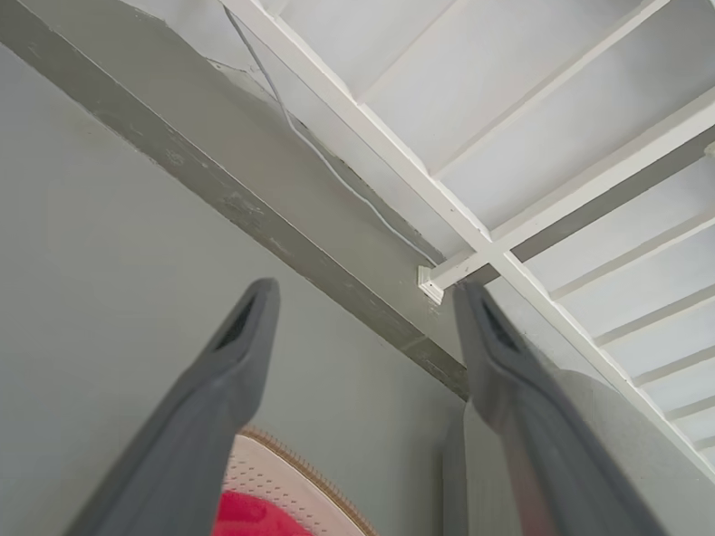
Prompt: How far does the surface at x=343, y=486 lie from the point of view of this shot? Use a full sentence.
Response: The estimated depth of the surface at x=343, y=486 from the camera is 24.5 inches.

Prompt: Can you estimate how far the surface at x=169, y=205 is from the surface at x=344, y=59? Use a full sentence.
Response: distance from the surface at x=344, y=59 to the surface at x=169, y=205 is roughly 19.3 inches

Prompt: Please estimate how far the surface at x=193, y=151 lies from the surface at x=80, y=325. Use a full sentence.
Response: The vector from the surface at x=193, y=151 to the surface at x=80, y=325 has a length of 12.3 inches.

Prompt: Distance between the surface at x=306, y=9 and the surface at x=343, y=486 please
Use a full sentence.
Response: The Euclidean distance from the surface at x=306, y=9 to the surface at x=343, y=486 measures 33.6 inches.

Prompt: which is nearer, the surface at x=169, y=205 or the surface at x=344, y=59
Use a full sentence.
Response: Comparing the surface at x=169, y=205 with the surface at x=344, y=59, the nearer to the camera is the surface at x=169, y=205.

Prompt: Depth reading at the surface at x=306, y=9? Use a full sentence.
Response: The photo places the surface at x=306, y=9 at a depth of 33.9 inches.

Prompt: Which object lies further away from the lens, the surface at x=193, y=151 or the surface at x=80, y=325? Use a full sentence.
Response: Of the surface at x=193, y=151 and the surface at x=80, y=325, the more distant from the viewpoint is the surface at x=193, y=151.

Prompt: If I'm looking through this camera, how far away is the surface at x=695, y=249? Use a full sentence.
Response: In camera coordinates, the surface at x=695, y=249 has a depth of 38.2 inches.

